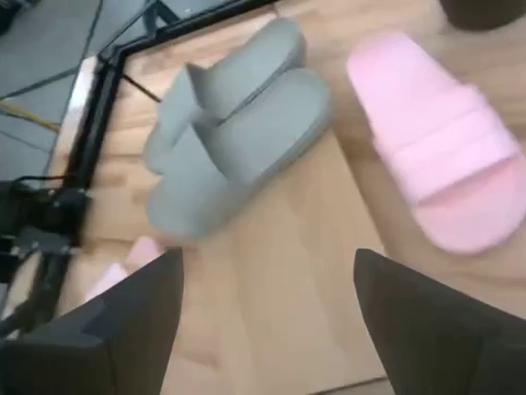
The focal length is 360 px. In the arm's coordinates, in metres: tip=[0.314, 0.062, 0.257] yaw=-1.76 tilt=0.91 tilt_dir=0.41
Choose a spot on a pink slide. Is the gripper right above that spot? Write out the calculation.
Pink slide: pixel (441, 155)
Where the gripper would land: (431, 305)
Error right in the picture ≈ 0.035 m
Error up in the picture ≈ 0.120 m
Picture right, in the arm's axes = (cos(yaw), sin(yaw)) = (cos(-1.76), sin(-1.76)) = (-0.188, -0.982)
Picture up, in the arm's axes = (-sin(yaw), cos(yaw)) = (0.982, -0.188)
Move = error right * picture right + error up * picture up = 0.035 * (-0.188, -0.982) + 0.120 * (0.982, -0.188) = (0.111, -0.057) m
Goal = tip + move = (0.314, 0.062) + (0.111, -0.057) = (0.425, 0.005) m
Distance to move = sqrt(0.111^2 + (-0.057)^2) = 0.125 m
Lined up (within 0.02 m)? 0.125 >= 0.02, so no
